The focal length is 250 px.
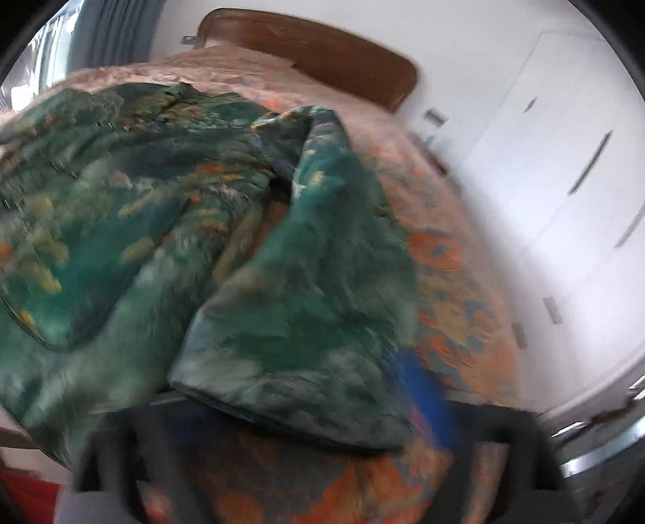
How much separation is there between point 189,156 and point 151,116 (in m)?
0.183

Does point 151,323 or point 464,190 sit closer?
point 151,323

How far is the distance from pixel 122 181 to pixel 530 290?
1.393 m

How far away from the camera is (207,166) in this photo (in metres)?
0.202

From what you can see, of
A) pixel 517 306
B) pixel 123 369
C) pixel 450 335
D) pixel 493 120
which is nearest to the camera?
pixel 123 369

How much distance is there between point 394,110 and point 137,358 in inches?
83.75

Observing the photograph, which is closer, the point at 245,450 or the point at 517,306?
the point at 245,450

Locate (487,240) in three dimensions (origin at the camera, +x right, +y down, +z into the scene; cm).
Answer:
(106.0, -24.0, 129.1)

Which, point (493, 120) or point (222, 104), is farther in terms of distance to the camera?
point (493, 120)

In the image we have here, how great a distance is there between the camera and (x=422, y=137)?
174.5 centimetres

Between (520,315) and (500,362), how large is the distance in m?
1.011

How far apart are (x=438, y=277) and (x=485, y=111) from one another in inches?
87.01

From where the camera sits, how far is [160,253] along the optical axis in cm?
13.3

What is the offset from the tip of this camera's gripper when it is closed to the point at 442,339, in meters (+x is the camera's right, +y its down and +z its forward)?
(0.112, 0.019, 0.074)

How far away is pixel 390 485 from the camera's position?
105 millimetres

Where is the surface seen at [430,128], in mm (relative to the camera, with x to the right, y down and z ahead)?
(943, -1274, 1672)

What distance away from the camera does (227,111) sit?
0.302 meters

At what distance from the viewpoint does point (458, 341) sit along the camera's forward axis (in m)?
0.211

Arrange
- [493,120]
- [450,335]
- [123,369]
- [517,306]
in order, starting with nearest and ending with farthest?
[123,369] → [450,335] → [517,306] → [493,120]

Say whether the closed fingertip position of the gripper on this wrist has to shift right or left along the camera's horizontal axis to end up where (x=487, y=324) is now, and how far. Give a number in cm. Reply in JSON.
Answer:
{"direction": "right", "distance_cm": 20.7}

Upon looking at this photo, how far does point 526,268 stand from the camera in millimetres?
930

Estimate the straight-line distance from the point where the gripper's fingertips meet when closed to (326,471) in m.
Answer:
0.074

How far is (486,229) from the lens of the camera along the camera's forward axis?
1323 mm

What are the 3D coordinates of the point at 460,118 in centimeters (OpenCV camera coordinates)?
(119.2, -135.2, 152.4)

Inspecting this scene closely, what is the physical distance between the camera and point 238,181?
7.98 inches

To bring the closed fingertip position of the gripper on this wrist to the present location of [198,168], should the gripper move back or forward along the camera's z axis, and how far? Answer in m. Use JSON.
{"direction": "forward", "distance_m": 0.067}

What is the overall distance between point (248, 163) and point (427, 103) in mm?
2081
